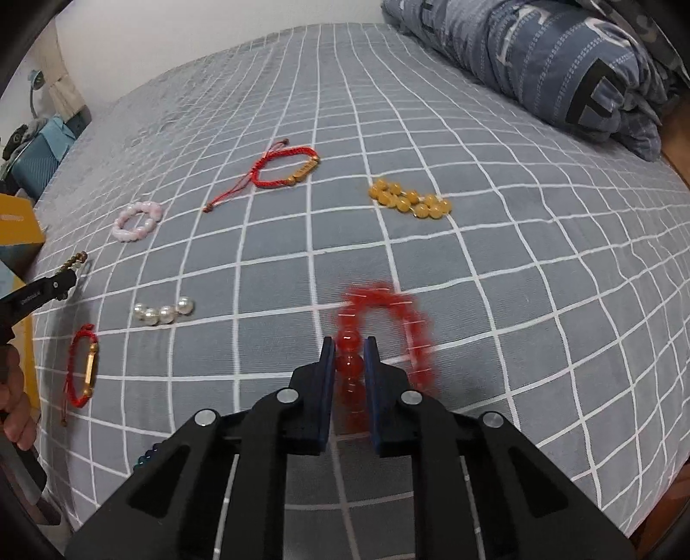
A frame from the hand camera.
**Tell me the distance between the camera and the spot at 316,313. In metres, please.**
0.149

**Does the gap between the lens and the spot at 470,176 exceed 0.08 m? True or false?**
true

**Can you tell how far the spot at 283,291 is from the camera? In metres, please.**
0.157

**Checking: how far is the spot at 176,228 from my camera right now? In metres, please.**
0.195

